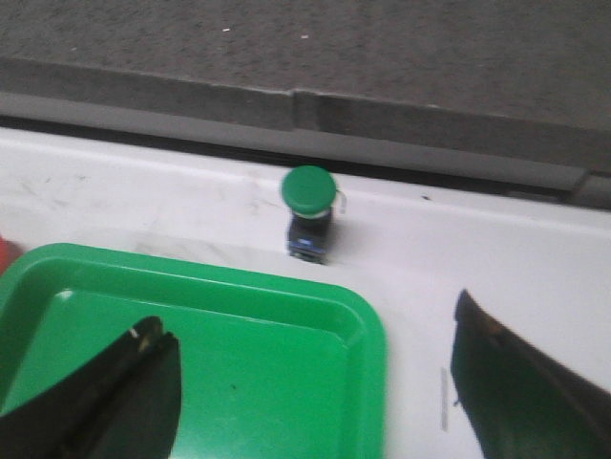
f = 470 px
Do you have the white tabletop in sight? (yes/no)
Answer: yes
